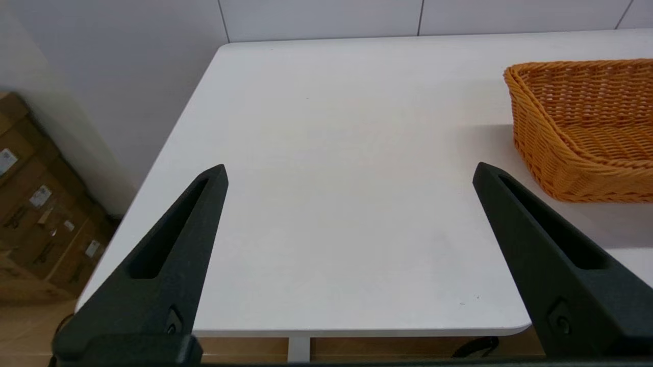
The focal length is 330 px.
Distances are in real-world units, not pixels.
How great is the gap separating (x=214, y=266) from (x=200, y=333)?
64mm

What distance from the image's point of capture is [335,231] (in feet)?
1.172

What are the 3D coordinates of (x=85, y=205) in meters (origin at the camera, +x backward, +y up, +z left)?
(-1.074, -0.056, 0.809)

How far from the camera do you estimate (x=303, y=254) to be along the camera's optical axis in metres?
0.339

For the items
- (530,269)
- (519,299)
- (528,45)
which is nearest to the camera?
(530,269)

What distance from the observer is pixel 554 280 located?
0.080m

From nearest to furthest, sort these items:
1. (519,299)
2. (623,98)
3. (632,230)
(519,299), (632,230), (623,98)

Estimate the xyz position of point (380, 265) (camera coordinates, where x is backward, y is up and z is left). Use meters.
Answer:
(-0.328, -0.077, -0.049)

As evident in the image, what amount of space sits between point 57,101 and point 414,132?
2.998 ft

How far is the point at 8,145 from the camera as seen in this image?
2.702 ft

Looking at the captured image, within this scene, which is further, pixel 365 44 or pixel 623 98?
pixel 365 44

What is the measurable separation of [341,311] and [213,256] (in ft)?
0.472

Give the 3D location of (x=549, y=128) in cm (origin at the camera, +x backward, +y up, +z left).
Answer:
(-31.9, 5.8, -21.3)

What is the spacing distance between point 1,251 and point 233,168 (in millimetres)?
834

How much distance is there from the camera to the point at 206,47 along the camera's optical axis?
0.688 m

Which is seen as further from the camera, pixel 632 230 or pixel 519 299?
pixel 632 230

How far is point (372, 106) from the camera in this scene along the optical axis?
51.6cm

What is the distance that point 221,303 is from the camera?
30.5 centimetres

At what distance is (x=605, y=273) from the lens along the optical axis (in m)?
0.073

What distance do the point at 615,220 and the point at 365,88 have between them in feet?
1.243

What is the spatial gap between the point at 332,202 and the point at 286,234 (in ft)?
0.217

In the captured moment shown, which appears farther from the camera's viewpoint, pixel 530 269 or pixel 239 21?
pixel 239 21

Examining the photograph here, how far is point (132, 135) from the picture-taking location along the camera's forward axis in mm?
859
